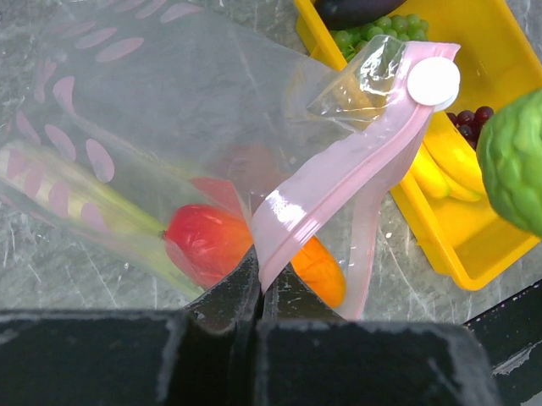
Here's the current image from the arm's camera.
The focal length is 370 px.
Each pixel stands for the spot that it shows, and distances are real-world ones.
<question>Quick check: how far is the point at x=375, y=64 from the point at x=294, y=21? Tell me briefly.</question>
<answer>approx 35.9 centimeters</answer>
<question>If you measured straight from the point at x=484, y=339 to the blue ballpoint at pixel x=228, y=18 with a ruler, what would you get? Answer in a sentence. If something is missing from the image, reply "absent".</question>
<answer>absent</answer>
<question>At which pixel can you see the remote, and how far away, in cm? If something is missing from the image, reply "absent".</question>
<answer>absent</answer>
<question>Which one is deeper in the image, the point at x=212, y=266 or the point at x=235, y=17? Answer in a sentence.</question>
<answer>My answer is the point at x=235, y=17.</answer>
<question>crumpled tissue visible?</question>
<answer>No</answer>
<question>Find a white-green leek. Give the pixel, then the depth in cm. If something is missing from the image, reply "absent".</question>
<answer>x=63, y=190, 35.3 centimeters</answer>
